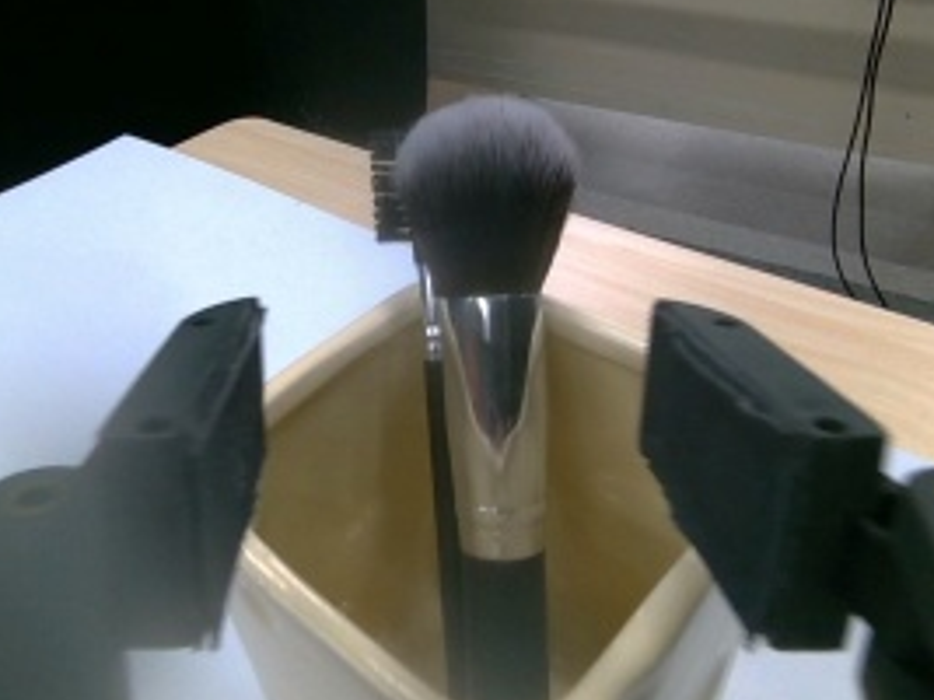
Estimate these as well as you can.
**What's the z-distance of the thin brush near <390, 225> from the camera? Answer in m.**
0.156

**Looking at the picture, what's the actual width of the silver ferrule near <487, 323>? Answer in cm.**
1.8

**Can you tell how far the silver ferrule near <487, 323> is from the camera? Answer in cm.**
14.0

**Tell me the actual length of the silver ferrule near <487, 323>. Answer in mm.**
49

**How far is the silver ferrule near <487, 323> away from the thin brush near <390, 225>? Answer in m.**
0.031

